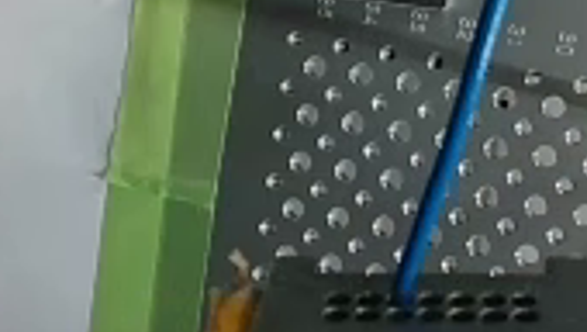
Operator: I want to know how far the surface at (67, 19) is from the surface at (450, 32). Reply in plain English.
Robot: The segment joining the surface at (67, 19) and the surface at (450, 32) has a length of 17.0 cm.
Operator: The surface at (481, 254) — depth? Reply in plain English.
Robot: From the viewpoint of this photo, the surface at (481, 254) is 41.6 cm away.
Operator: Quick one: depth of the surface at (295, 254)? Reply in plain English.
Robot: Looking through the camera, the surface at (295, 254) is about 43.8 cm away.
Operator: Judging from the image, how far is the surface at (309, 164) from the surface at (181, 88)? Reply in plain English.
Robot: Straight-line distance, the surface at (309, 164) to the surface at (181, 88): 6.5 cm.
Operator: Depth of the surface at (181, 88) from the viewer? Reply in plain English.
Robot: From the lens, the surface at (181, 88) is about 45.1 cm away.
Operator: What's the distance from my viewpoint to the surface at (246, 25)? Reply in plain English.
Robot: From where the picture was taken, the surface at (246, 25) is about 44.0 cm away.
